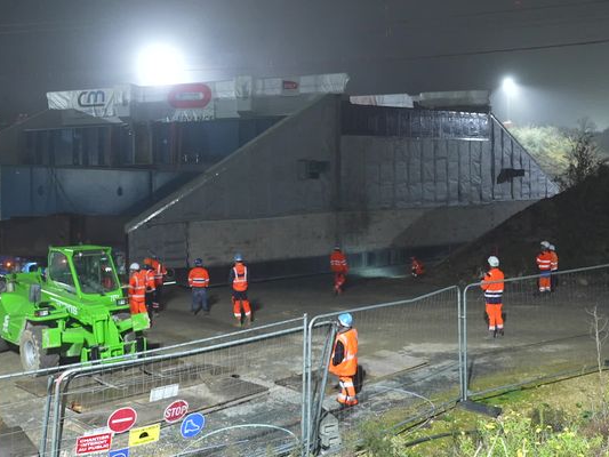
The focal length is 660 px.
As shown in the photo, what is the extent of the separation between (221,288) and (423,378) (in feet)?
37.2

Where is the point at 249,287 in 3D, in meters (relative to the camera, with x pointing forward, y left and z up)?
(21.53, 1.80, -1.93)

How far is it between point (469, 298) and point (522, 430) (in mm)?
12709

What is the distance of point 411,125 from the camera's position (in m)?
27.6

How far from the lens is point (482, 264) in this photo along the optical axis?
22512 millimetres

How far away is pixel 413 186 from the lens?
27.9 meters

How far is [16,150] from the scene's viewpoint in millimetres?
32210

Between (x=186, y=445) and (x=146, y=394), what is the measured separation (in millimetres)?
1918

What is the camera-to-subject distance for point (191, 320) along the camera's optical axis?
1605cm

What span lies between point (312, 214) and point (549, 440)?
1885 cm

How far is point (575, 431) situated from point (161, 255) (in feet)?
51.5

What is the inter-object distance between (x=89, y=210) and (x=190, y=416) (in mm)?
20219

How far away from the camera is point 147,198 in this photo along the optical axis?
81.5 feet

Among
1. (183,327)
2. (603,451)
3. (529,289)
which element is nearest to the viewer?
(603,451)

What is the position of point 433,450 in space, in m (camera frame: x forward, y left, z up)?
(7.89, -1.54, -2.66)

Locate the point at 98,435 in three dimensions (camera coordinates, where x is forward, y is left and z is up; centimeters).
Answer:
(573, 179, -181)

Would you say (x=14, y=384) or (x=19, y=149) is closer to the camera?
(x=14, y=384)

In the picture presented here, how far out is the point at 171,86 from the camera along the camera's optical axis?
2871 centimetres

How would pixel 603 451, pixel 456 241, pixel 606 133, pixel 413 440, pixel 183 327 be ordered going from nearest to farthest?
pixel 603 451 < pixel 413 440 < pixel 183 327 < pixel 456 241 < pixel 606 133

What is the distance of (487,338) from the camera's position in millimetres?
13646

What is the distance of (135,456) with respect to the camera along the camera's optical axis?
7622 millimetres

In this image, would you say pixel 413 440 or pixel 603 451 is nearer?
pixel 603 451

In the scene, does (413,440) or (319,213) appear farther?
(319,213)
